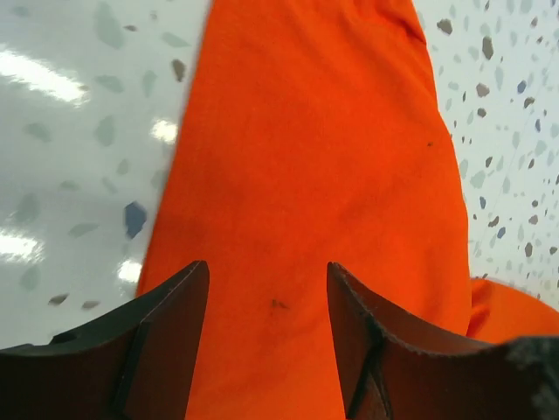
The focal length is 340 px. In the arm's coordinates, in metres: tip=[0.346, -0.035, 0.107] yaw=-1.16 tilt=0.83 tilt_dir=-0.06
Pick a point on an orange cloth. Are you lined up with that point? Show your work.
Orange cloth: at (315, 159)
Spot straight below the gripper: (213, 236)
Offset right in the picture ≈ 0.073 m
Offset up in the picture ≈ 0.051 m
Picture right, in the arm's axes = (cos(yaw), sin(yaw)) = (cos(-1.16), sin(-1.16)) = (0.399, -0.917)
Picture up, in the arm's axes = (-sin(yaw), cos(yaw)) = (0.917, 0.399)
Move = offset right × picture right + offset up × picture up = 0.073 × (0.399, -0.917) + 0.051 × (0.917, 0.399) = (0.076, -0.047) m
Target = tip + move = (0.346, -0.035) + (0.076, -0.047) = (0.422, -0.082) m
Distance to move = √(0.076² + (-0.047)²) = 0.089 m
Lined up (within 0.02 m)? 0.089 ≥ 0.02, so no
